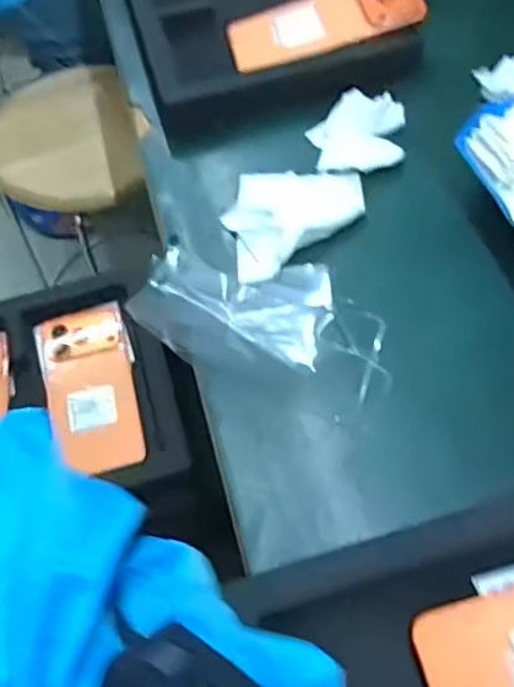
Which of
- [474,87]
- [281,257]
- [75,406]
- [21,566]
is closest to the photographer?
[21,566]

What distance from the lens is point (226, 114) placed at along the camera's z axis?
55.4 cm

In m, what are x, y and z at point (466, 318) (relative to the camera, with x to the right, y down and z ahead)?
(0.142, -0.018, 0.466)

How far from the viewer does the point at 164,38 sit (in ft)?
1.914

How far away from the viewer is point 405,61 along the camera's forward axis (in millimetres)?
549

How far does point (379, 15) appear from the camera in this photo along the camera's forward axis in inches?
21.68

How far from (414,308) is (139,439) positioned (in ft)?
0.843

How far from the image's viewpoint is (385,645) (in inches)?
13.23

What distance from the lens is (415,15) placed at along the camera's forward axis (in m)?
0.547

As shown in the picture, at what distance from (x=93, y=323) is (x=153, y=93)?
219 mm

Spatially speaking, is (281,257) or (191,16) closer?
(281,257)

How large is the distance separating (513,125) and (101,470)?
1.311 ft

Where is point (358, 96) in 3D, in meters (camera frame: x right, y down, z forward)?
(0.080, -0.194, 0.528)

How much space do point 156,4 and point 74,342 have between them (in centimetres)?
31.6

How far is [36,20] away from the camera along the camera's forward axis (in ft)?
3.761

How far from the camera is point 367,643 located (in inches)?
13.27

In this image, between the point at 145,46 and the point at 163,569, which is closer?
the point at 163,569

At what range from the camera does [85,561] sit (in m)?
0.246

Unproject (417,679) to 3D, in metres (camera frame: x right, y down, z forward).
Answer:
(0.075, 0.155, 0.328)

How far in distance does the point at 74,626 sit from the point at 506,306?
34.2 centimetres

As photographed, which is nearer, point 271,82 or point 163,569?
point 163,569

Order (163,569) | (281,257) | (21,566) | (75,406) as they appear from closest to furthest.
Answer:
(21,566), (163,569), (281,257), (75,406)

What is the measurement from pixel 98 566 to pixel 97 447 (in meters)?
0.336
